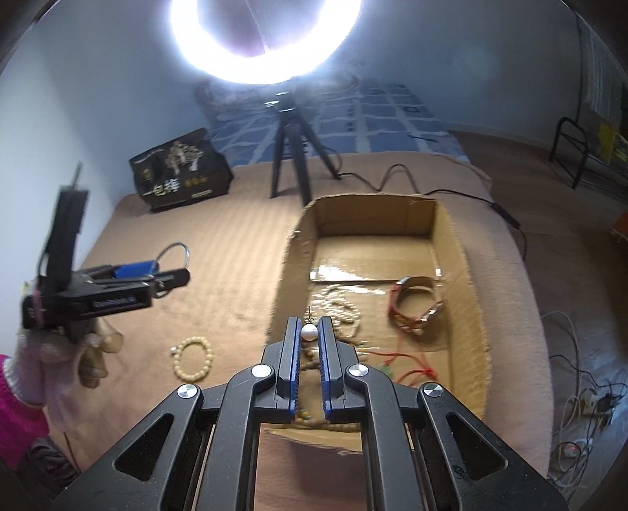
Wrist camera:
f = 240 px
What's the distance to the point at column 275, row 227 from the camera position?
~14.9 in

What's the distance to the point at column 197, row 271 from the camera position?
~13.7 in

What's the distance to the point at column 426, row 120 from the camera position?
~24.6 in

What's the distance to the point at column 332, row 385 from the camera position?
~2.9 in

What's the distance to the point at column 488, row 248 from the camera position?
~10.9 in

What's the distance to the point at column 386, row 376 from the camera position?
~2.9 in

